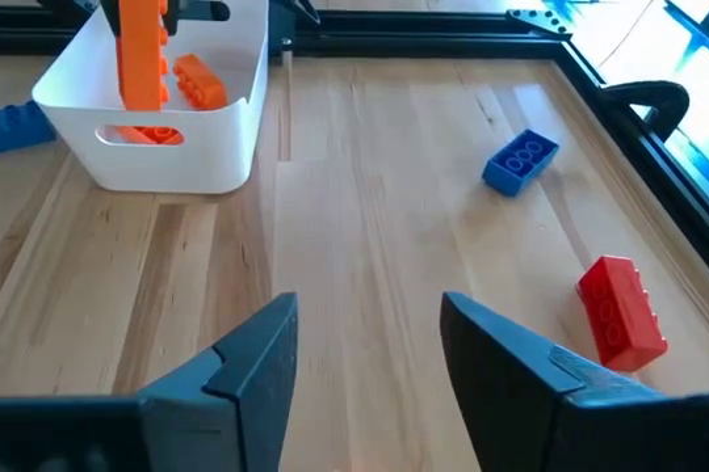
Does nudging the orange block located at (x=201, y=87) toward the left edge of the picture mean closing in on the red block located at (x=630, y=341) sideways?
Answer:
no
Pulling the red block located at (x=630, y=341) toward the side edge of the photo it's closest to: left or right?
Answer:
right
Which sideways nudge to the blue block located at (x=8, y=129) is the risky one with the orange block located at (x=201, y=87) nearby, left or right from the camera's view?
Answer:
right
